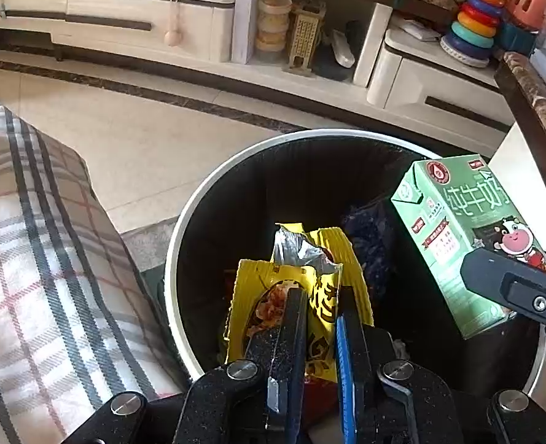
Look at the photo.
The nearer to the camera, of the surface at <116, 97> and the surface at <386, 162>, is the surface at <386, 162>.
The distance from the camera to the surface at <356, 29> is 105.3 cm.
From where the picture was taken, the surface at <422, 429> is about 5.9 cm away.
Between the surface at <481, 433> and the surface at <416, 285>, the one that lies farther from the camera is the surface at <416, 285>.
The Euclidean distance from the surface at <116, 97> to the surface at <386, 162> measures 103.9 cm.
